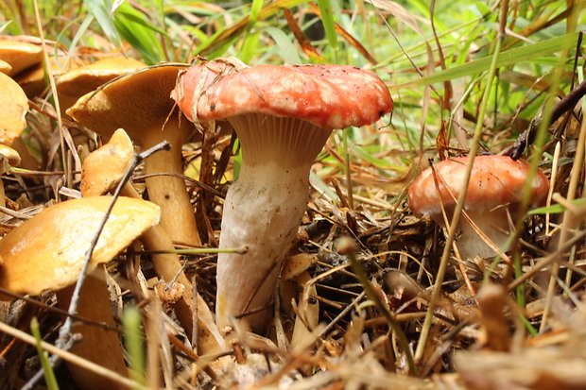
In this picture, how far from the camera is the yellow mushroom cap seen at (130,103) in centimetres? 16.9
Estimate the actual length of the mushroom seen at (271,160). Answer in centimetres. 5.6
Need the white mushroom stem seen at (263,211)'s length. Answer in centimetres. 4.7
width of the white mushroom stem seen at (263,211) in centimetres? 1.7
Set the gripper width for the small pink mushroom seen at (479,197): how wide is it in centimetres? 3.0
